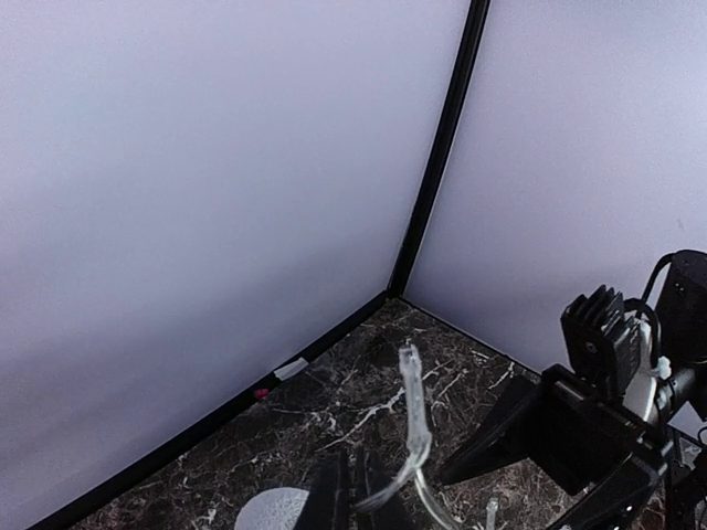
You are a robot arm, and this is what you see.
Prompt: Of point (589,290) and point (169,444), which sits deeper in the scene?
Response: Point (589,290)

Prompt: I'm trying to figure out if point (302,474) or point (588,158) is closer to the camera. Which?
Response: Point (302,474)

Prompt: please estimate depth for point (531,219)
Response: 68.2 cm

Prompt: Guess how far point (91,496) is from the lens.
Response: 32.5 cm

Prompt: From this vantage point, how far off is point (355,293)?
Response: 73.5 cm

